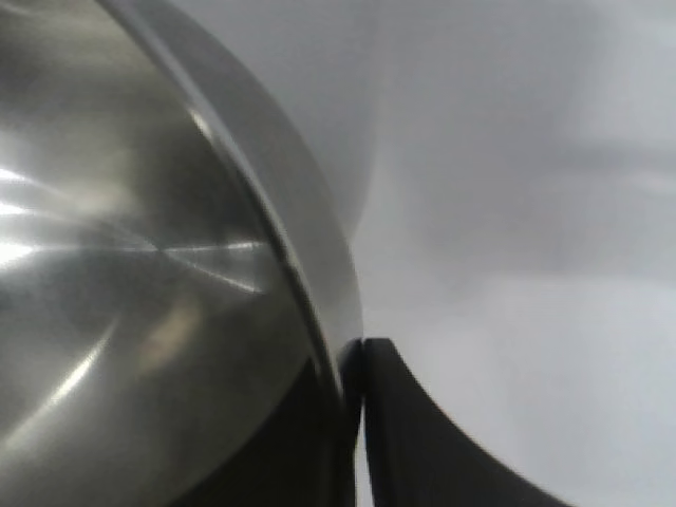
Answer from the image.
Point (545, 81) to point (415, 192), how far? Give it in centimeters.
5.6 cm
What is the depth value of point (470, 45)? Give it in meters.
0.172 m
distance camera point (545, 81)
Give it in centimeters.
16.4 cm
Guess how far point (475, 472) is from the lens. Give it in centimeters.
7.0 cm
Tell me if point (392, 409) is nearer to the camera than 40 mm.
no
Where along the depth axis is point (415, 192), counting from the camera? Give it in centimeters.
19.6 cm
